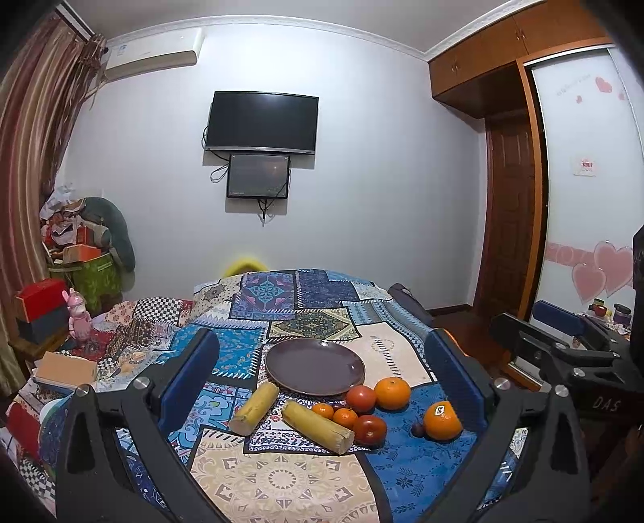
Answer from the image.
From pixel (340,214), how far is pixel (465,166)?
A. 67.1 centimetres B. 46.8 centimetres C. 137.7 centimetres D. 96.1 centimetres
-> C.
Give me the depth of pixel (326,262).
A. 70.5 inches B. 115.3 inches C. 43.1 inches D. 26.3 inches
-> A.
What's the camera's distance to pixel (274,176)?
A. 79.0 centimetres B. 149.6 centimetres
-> B.
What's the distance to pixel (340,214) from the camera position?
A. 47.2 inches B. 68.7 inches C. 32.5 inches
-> B.
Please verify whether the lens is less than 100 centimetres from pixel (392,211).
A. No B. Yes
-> A.
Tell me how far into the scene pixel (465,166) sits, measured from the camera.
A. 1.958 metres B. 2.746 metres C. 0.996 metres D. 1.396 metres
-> A.
